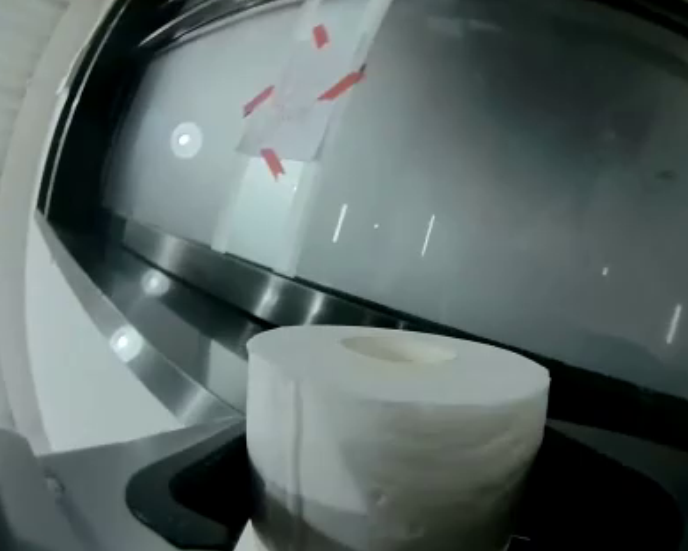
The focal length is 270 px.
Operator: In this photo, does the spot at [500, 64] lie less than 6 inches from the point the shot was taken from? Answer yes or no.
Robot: No
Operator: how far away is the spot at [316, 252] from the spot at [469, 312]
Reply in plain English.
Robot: The real-world distance between the spot at [469, 312] and the spot at [316, 252] is approximately 11.0 inches.
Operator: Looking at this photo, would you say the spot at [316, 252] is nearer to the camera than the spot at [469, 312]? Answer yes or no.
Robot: No
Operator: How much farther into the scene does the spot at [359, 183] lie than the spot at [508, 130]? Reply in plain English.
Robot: Depth-wise, the spot at [359, 183] exceeds the spot at [508, 130] by 4.4 inches.
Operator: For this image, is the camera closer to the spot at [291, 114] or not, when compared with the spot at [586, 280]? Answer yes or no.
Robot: No
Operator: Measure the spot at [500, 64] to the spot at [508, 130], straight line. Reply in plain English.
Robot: Straight-line distance, the spot at [500, 64] to the spot at [508, 130]: 5.3 inches.
